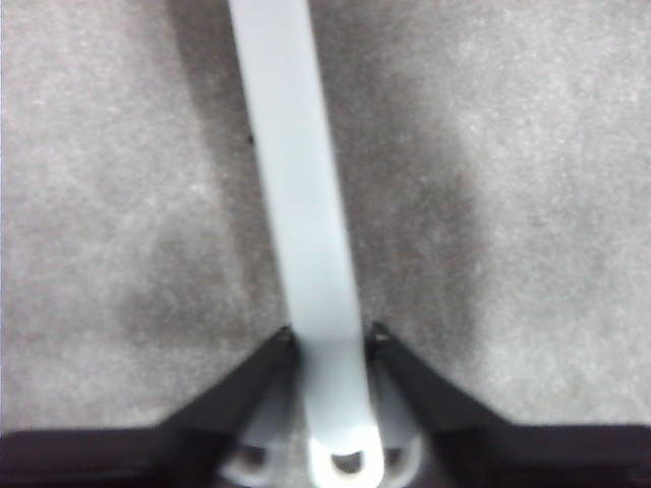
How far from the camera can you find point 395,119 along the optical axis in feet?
0.451

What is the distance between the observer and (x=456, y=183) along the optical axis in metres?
0.138

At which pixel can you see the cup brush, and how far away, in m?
(305, 254), 0.113 m

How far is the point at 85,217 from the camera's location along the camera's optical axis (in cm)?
13.3

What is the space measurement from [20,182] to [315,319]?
0.310 feet

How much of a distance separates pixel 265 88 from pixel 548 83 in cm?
8.7

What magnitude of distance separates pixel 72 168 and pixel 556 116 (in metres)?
0.144

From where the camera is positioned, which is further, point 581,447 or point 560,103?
point 560,103

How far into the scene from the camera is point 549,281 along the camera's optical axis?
139mm

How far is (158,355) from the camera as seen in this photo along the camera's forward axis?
0.132m

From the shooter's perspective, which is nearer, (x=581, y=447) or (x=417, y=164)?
(x=581, y=447)

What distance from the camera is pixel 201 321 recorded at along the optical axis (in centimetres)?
13.3

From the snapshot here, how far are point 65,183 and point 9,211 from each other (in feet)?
0.058

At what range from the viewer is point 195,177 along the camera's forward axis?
135mm

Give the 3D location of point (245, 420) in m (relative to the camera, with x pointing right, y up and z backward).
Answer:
(-0.015, -0.031, -0.081)

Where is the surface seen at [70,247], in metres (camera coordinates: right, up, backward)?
(-0.075, -0.001, -0.133)

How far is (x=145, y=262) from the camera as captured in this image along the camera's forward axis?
0.134 meters
